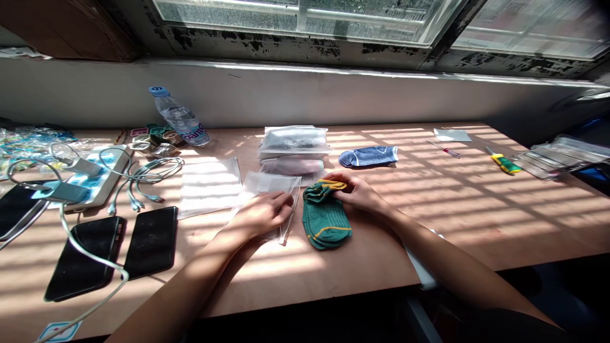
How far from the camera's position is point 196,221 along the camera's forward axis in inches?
12.76

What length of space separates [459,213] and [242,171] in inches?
22.79

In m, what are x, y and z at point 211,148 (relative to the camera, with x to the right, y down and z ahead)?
(-0.295, -0.099, 0.474)

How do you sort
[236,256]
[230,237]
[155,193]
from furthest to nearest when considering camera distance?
[155,193] > [236,256] > [230,237]

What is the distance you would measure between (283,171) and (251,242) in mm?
222

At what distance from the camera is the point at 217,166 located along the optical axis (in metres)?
0.423

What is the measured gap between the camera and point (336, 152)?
1.608ft

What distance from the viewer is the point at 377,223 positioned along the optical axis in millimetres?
337

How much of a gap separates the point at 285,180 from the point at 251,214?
138mm

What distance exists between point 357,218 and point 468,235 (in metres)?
0.250

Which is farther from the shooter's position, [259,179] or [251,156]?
[251,156]

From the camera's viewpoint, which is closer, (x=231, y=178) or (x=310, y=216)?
(x=310, y=216)

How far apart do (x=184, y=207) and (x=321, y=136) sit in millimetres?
408

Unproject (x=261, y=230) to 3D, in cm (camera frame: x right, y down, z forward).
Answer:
(-7.9, 14.2, 27.6)

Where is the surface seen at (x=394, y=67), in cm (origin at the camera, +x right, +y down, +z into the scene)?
(28.8, -44.3, 47.8)

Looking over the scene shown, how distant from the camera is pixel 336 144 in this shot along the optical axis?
515mm

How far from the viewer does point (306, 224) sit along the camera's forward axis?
321 millimetres

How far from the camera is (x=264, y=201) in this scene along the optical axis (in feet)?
0.946

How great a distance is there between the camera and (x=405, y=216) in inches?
11.32

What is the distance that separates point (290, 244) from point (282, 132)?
357 mm

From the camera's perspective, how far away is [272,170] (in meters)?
0.396

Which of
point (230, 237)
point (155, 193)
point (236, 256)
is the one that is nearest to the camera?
point (230, 237)

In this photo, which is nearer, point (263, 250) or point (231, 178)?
point (263, 250)
